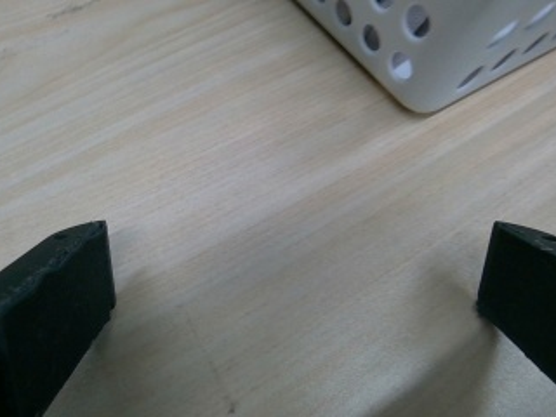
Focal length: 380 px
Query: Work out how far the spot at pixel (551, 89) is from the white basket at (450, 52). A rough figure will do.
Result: Straight line: 6 centimetres.
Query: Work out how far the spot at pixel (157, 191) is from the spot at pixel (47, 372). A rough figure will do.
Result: Straight line: 6 centimetres.
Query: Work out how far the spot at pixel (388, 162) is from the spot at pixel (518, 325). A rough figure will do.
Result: Straight line: 6 centimetres.
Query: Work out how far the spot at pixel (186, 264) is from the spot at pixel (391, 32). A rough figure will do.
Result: Straight line: 9 centimetres.
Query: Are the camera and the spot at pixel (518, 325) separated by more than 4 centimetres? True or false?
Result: true
